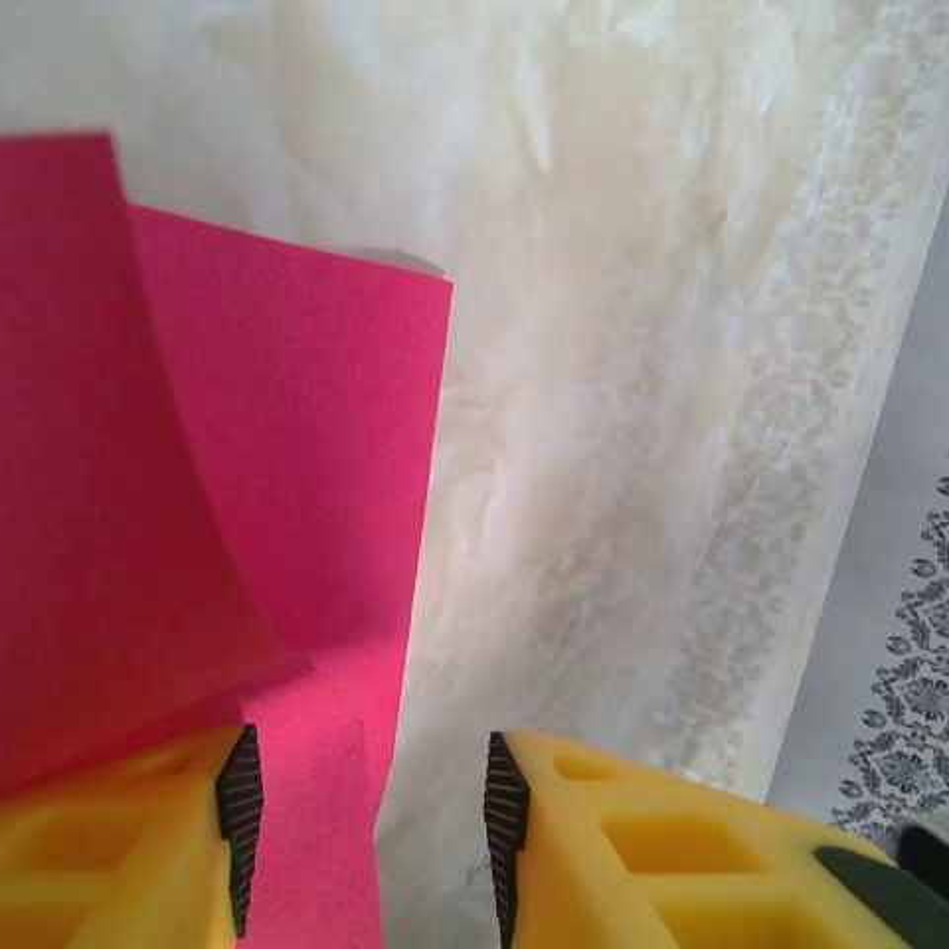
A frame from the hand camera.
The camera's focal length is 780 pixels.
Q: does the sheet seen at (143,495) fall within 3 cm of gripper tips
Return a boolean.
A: False
